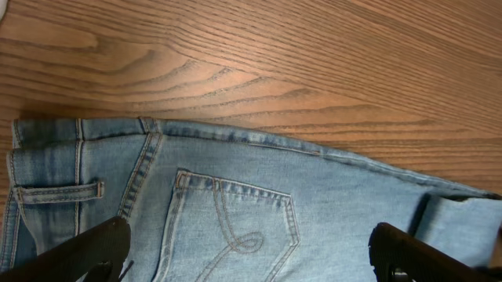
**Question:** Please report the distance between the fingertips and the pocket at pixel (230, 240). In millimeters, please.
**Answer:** 165

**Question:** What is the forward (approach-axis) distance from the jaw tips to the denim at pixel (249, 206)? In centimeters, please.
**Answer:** 12.6

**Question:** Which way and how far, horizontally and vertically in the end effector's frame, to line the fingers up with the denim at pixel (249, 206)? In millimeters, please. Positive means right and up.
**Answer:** [-2, -95]

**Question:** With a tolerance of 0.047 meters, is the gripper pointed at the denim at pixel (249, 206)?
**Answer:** no

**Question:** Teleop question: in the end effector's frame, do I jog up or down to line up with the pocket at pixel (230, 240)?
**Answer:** down

